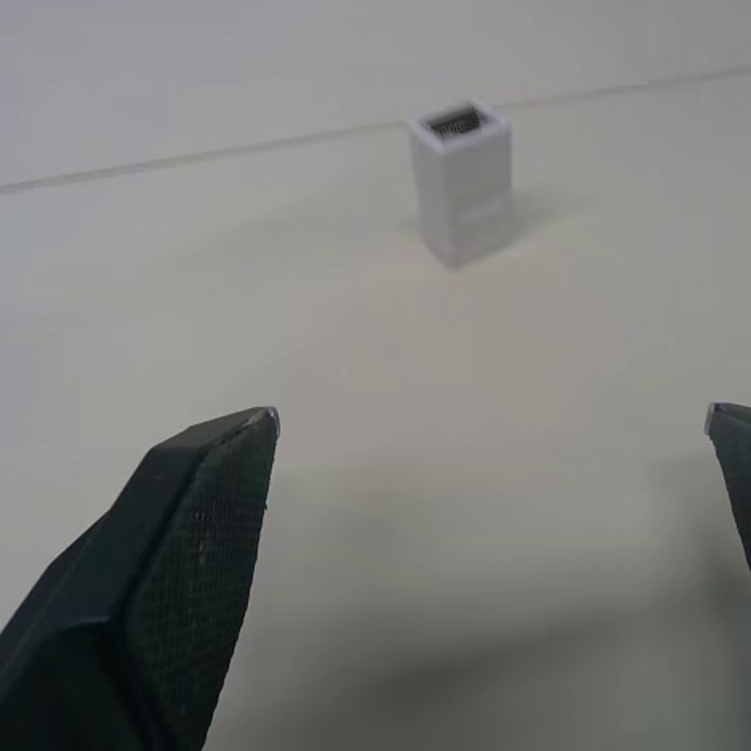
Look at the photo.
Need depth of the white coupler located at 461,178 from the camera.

152 mm

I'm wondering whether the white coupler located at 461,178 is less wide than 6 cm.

yes

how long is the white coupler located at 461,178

40 mm

